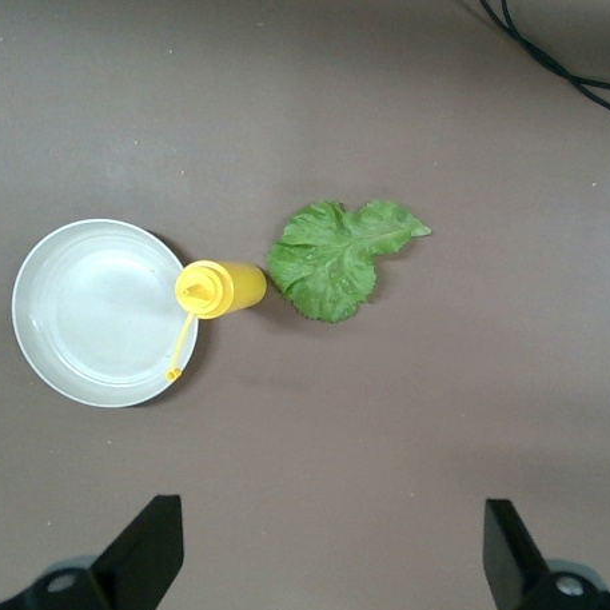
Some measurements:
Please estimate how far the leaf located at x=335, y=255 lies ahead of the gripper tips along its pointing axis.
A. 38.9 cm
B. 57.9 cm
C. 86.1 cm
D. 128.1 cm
A. 38.9 cm
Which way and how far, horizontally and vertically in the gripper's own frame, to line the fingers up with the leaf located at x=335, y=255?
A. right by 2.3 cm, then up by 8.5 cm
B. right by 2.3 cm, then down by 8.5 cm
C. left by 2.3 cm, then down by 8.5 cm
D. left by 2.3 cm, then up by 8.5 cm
D. left by 2.3 cm, then up by 8.5 cm
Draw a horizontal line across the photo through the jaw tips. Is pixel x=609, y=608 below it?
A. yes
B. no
A. yes
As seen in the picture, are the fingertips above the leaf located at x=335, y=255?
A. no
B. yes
A. no
